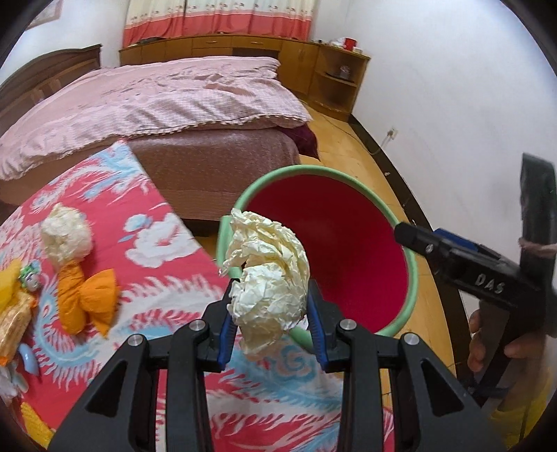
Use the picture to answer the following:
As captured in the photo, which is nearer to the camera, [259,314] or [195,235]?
[259,314]

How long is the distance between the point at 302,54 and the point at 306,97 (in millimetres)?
585

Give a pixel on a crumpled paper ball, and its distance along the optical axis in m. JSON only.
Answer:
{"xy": [270, 278], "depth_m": 0.103}

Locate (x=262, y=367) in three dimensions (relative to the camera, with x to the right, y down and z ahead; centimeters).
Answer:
(-0.9, 9.4, 12.5)

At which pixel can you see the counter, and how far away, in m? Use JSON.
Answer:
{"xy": [167, 278], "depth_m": 0.156}

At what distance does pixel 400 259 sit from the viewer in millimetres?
262

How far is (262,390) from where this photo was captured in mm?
114

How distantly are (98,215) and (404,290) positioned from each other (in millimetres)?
377

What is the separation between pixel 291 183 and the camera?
29.5cm

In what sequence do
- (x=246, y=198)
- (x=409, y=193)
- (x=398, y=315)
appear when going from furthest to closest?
1. (x=409, y=193)
2. (x=246, y=198)
3. (x=398, y=315)

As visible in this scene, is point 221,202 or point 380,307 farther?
point 221,202

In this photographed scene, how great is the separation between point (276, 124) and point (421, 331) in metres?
1.01

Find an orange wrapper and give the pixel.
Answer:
[87, 299]

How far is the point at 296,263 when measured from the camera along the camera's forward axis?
0.381 ft

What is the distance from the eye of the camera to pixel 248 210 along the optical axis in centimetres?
25.3

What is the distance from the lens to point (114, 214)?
188mm

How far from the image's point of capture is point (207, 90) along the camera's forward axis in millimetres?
541

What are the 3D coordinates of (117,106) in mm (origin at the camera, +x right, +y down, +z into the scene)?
(-561, -439, 506)

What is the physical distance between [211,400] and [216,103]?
64.3 centimetres

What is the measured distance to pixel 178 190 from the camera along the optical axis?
60.6 centimetres
